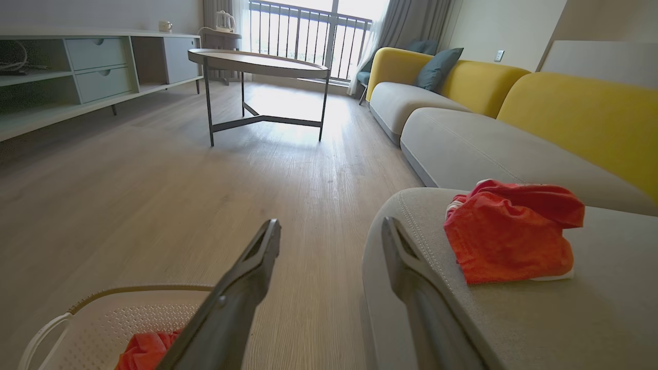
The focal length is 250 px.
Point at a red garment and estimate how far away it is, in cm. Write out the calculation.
Location: (509, 237)
Opposite edges: (511, 183), (519, 280)
Apparent span = √((519 − 511)² + (280 − 183)²) = 97 px
Physical span ≈ 11.3 cm
Distance from the camera = focal length × physical span ÷ apparent span = 250 × 11.3 ÷ 97 = 29.1 cm
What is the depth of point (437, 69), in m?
2.37
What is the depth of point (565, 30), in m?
1.71
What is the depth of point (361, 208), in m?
1.08
